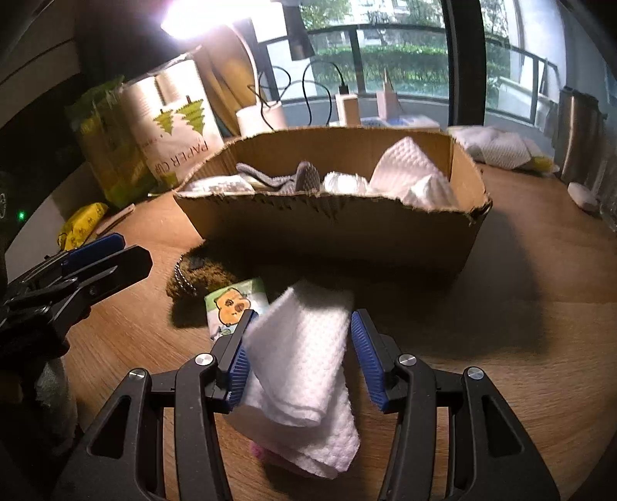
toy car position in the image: No toy car in view.
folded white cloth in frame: YES.
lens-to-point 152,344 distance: 0.17 m.
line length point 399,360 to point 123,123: 0.50 m.
